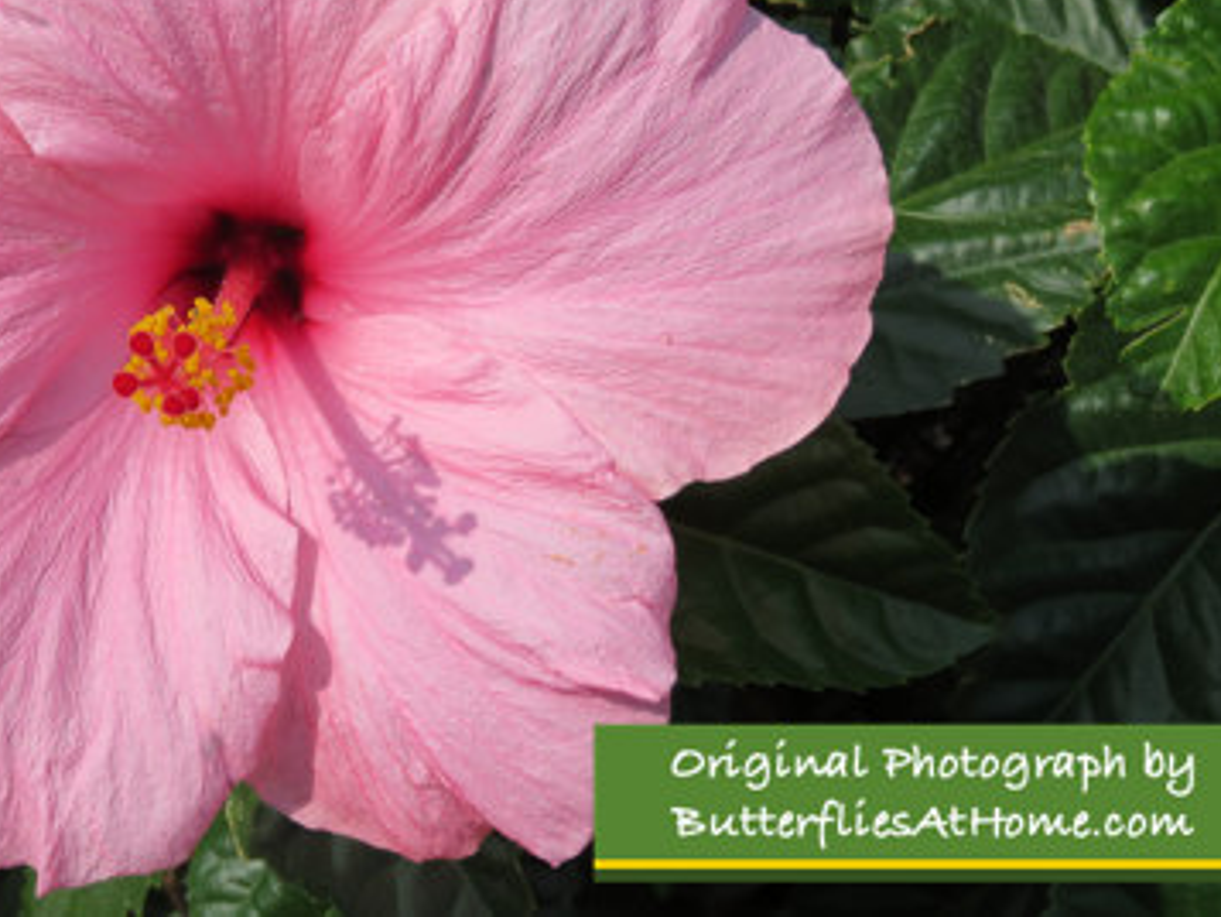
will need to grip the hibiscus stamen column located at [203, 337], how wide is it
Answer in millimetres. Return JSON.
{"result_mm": 12}

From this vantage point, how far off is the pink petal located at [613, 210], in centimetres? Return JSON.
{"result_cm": 28.3}

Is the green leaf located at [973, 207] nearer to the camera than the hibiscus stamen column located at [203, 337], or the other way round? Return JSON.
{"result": "hibiscus stamen column"}

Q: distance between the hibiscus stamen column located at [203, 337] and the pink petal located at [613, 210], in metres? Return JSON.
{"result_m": 0.049}

